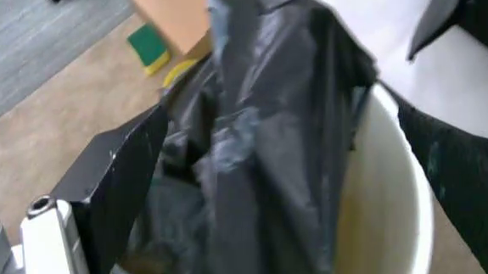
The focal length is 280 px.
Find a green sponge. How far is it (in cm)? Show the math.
Location: (147, 42)
Endpoints: (138, 29), (160, 67)
Size in the image = sqrt((160 - 138)**2 + (67 - 29)**2) = 44 px
Physical size ~ 11.5 cm
Distance = focal length * physical size / size in the image = 280 * 11.5 / 44 = 73.2 cm
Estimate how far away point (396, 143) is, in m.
0.29
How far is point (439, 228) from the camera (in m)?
0.48
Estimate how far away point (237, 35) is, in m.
0.23
